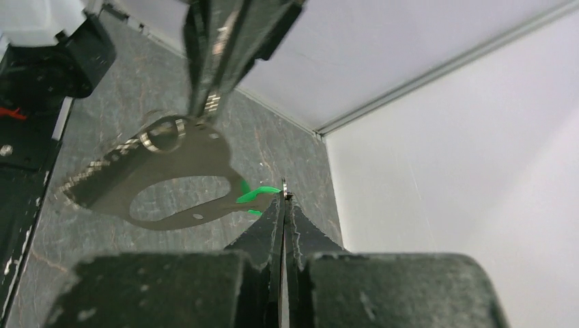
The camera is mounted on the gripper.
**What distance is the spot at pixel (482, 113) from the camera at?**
roughly 741 mm

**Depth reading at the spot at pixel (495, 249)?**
roughly 647 mm

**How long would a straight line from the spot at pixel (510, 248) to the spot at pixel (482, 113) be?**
roughly 329 mm

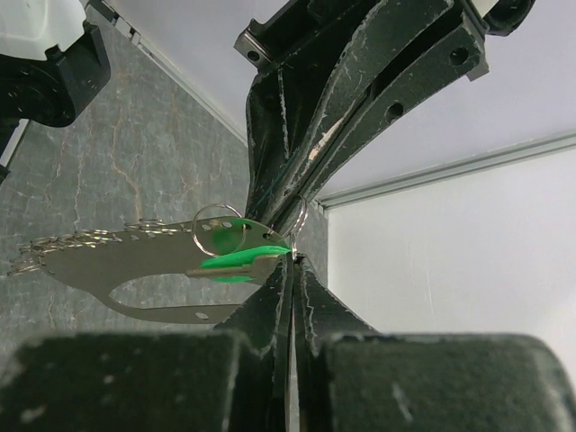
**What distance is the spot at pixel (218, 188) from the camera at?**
roughly 675 mm

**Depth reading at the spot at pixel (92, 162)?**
roughly 480 mm

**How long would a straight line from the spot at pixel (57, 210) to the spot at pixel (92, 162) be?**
roughly 79 mm

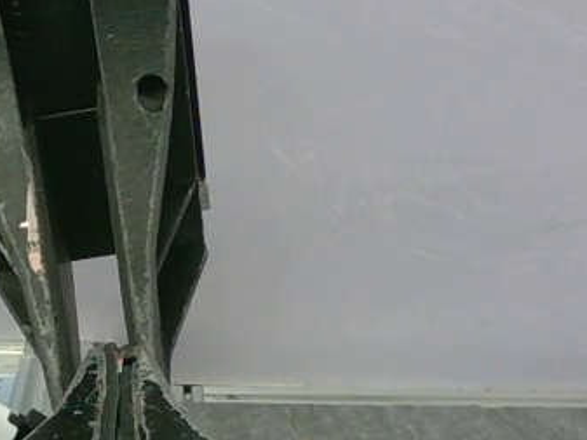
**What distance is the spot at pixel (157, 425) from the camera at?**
roughly 100 mm

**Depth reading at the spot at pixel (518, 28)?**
roughly 661 mm

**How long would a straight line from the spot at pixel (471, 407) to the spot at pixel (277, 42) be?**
roughly 373 mm

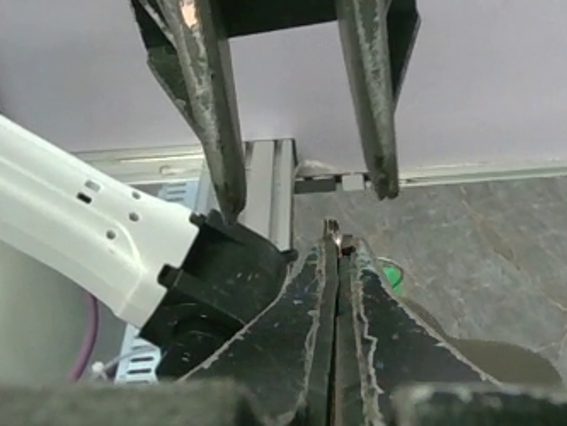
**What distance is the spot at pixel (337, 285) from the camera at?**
roughly 118 mm

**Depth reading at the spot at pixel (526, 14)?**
roughly 664 mm

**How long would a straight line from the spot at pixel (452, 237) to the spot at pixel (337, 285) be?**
roughly 537 mm

